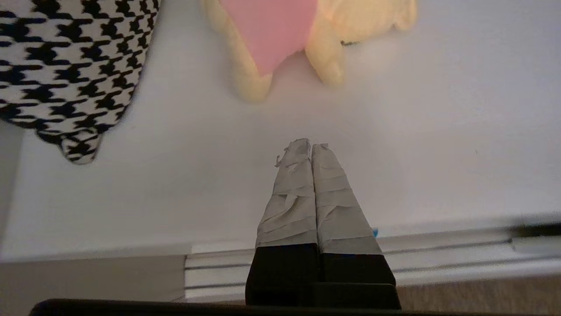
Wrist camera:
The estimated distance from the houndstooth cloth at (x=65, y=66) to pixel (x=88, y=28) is 30 mm.
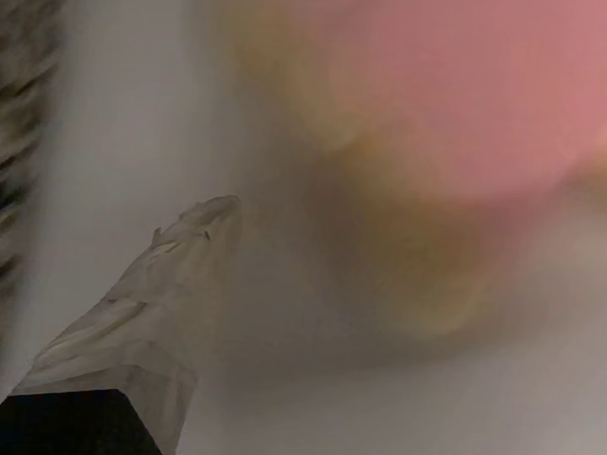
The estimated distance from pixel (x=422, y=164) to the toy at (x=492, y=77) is 33 mm.
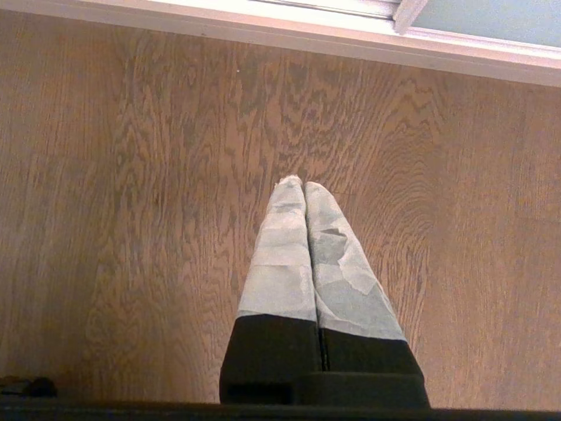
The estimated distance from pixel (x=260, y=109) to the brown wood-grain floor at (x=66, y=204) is 318 mm.
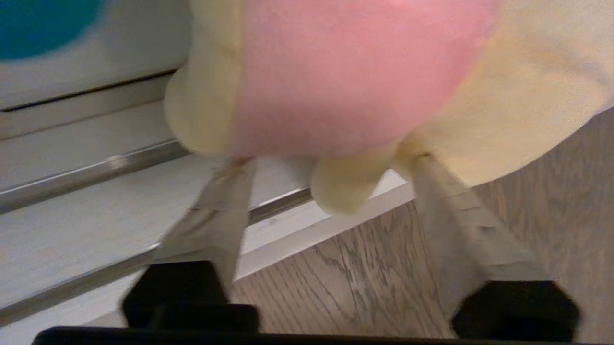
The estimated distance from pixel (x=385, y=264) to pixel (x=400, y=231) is 30 mm.
